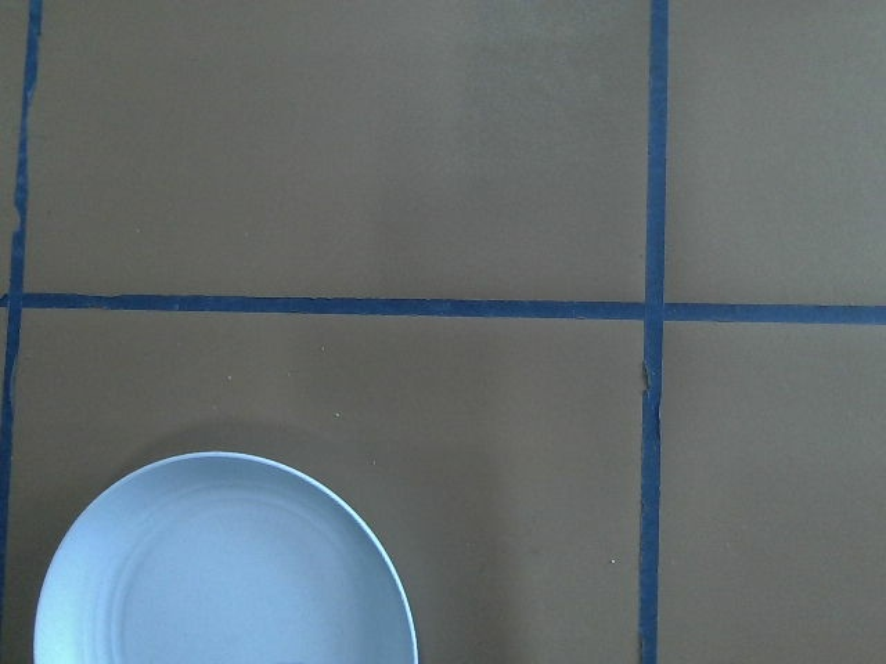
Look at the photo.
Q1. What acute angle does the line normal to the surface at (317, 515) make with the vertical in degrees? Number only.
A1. 27

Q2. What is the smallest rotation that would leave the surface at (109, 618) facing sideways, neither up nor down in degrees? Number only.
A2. 66

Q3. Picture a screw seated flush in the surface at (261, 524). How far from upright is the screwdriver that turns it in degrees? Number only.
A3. 3

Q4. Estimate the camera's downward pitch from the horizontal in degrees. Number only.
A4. 83

